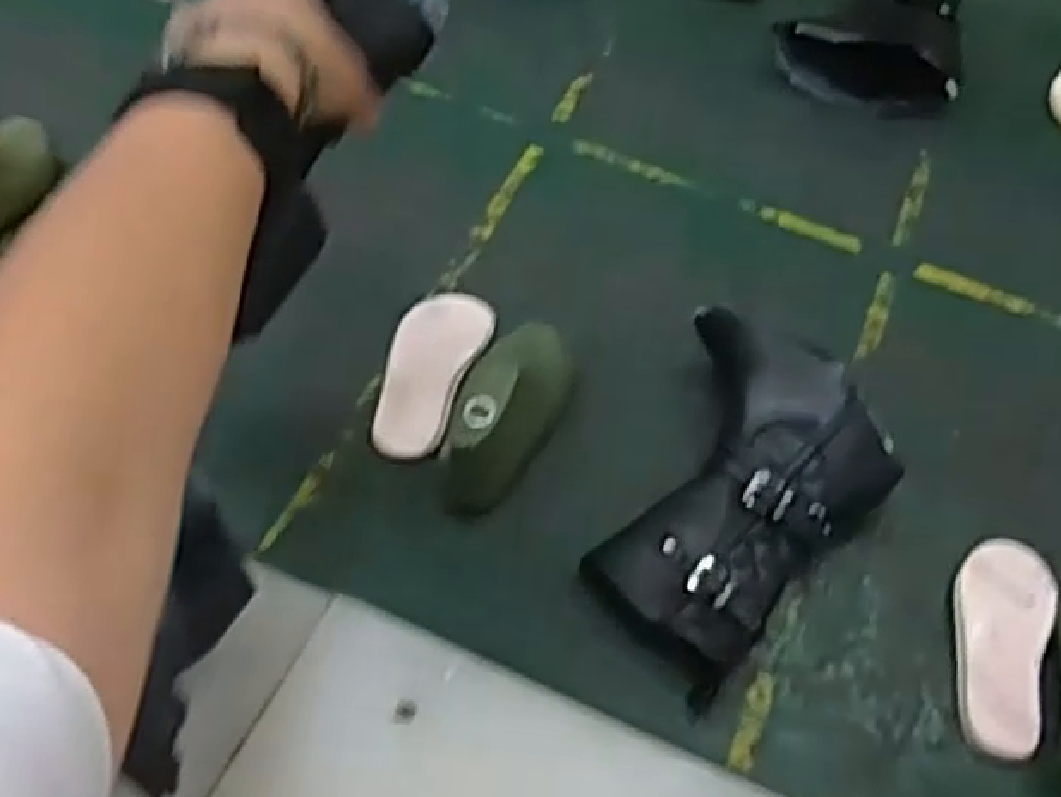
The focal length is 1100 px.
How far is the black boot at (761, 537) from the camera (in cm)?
62.0
